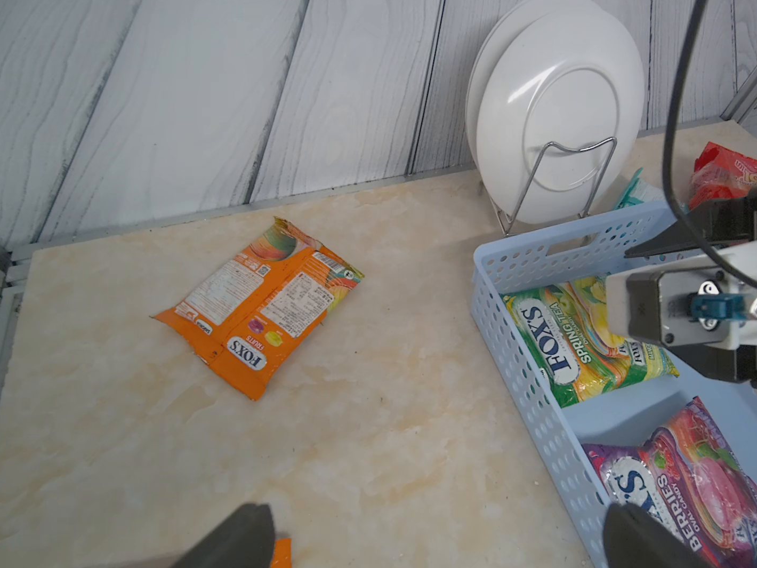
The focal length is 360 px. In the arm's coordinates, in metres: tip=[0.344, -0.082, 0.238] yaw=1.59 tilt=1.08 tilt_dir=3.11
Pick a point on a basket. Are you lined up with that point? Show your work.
Basket: pixel (529, 259)
Spot straight below the gripper: (402, 553)
Error right in the image ≈ 0.121 m
Error up in the image ≈ 0.236 m
Image right, in the arm's axes = (cos(yaw), sin(yaw)) = (cos(1.59), sin(1.59)) = (-0.019, 1.000)
Image up, in the arm's axes = (-sin(yaw), cos(yaw)) = (-1.000, -0.019)
Move = error right × image right + error up × image up = 0.121 × (-0.019, 1.000) + 0.236 × (-1.000, -0.019) = (-0.238, 0.117) m
New position = tip + move = (0.344, -0.082) + (-0.238, 0.117) = (0.106, 0.035) m
Length of the move = √((-0.238)² + 0.117²) = 0.265 m
Lined up (within 0.02 m)? 0.265 ≥ 0.02, so no
